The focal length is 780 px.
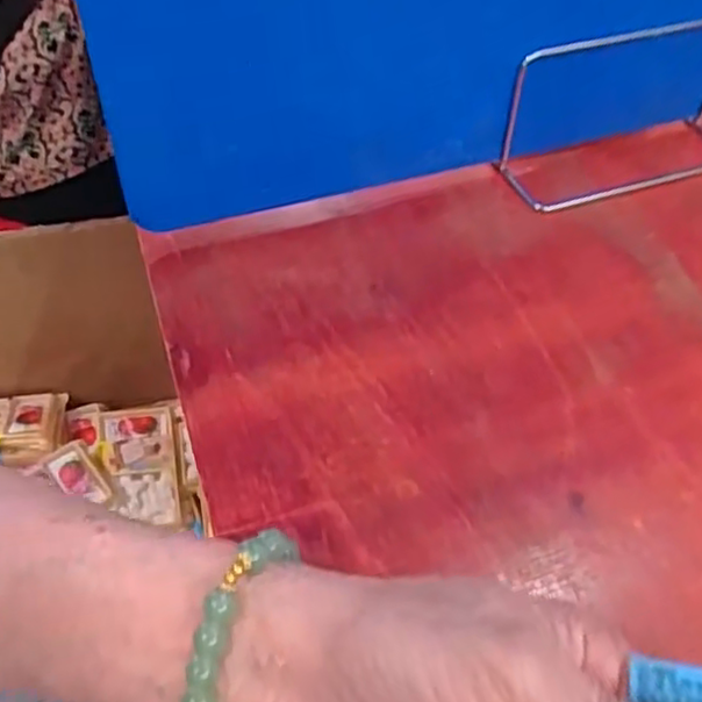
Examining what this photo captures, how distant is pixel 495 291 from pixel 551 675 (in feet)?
0.826

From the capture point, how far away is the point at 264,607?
215 mm

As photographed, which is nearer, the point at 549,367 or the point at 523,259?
the point at 549,367

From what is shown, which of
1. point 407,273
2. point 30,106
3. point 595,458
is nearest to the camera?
point 595,458

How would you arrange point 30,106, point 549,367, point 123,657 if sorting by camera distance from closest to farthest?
point 123,657
point 549,367
point 30,106

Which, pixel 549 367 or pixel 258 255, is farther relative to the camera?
pixel 258 255

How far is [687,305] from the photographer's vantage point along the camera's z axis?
1.333ft

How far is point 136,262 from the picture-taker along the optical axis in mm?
649

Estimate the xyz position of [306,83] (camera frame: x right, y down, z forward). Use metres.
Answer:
(-0.024, -0.142, 0.411)

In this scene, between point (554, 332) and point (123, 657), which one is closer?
point (123, 657)

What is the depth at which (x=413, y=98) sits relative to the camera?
46.5 cm

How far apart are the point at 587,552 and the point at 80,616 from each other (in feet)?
0.623

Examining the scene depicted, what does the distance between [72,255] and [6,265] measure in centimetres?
5.5

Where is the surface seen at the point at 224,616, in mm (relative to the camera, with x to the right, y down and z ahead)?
(-35, 74, 218)

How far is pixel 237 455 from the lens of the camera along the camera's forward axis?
13.46 inches

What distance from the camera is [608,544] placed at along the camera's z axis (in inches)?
12.24

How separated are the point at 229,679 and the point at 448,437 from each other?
0.161m

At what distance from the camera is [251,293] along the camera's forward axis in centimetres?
41.3

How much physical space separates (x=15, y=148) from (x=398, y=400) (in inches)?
21.27

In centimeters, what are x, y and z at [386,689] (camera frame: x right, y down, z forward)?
(0.9, 8.2, 18.9)

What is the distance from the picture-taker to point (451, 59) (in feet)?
1.453

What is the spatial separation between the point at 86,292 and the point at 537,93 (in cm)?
41.0

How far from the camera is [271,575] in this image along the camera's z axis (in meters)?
0.226
